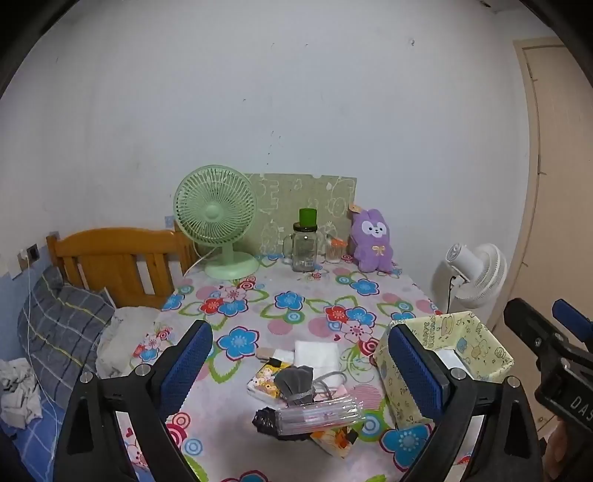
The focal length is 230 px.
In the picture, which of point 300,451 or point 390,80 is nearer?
point 300,451

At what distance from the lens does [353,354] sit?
39.3cm

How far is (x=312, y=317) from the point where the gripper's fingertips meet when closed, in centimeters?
38.0

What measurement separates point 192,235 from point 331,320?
407 millimetres

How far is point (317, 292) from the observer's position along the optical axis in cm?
59.4

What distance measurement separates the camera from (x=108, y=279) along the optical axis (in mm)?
754

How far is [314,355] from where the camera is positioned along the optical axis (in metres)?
0.337

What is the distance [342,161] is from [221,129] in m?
0.421

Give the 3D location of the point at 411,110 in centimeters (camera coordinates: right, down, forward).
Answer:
(41.2, -54.5, 63.3)

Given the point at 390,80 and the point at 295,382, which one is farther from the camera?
the point at 390,80

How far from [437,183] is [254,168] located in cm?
70.1

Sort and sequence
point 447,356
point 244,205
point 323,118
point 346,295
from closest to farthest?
point 447,356, point 244,205, point 346,295, point 323,118

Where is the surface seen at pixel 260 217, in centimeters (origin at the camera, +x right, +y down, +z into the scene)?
(-13.0, -14.3, 76.4)

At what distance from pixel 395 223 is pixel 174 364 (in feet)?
2.834

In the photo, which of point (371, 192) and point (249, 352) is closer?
point (249, 352)

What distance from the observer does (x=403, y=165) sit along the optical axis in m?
0.720

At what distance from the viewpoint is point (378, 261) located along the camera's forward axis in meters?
0.694

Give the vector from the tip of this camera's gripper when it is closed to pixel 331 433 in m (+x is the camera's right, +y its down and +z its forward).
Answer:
(0.039, 0.172, 0.080)

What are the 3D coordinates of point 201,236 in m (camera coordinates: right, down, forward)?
(-0.250, -0.058, 0.546)

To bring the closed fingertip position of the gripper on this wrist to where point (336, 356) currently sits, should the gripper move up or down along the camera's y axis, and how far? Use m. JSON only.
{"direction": "down", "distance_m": 0.121}

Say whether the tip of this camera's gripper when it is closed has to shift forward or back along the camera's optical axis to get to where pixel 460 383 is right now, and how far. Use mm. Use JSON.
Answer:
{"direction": "back", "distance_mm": 73}

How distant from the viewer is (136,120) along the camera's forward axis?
0.560 m

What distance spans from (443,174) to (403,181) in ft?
0.657

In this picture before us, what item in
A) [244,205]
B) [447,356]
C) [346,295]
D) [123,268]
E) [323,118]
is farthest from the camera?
[123,268]

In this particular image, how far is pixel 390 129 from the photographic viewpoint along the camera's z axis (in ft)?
2.181

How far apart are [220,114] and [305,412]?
0.804m

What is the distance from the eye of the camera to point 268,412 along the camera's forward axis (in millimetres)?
242
